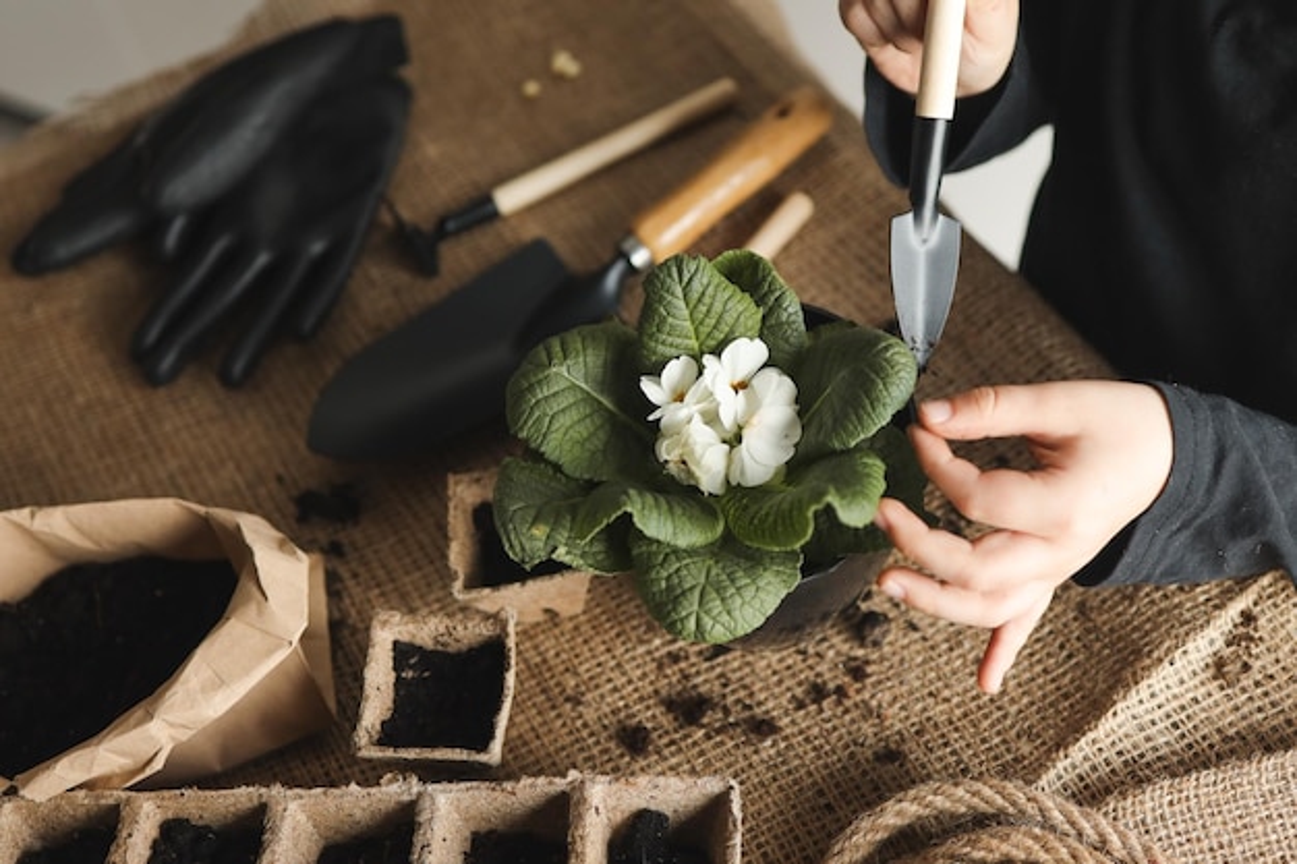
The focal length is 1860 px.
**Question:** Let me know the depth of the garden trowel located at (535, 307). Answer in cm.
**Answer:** It's about 86.8 cm away.

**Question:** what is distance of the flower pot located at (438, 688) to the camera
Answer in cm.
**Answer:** I'd estimate 74.1 cm.

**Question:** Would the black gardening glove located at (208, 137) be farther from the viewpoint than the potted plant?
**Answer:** Yes.

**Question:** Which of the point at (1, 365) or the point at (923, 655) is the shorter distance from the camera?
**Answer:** The point at (923, 655) is the nearer one.

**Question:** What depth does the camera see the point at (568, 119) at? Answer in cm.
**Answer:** Around 96.1 cm.

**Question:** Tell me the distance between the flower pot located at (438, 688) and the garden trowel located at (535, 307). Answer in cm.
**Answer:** Just about 20.7 cm.

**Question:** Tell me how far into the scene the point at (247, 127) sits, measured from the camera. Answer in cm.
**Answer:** Looks like 92.1 cm.

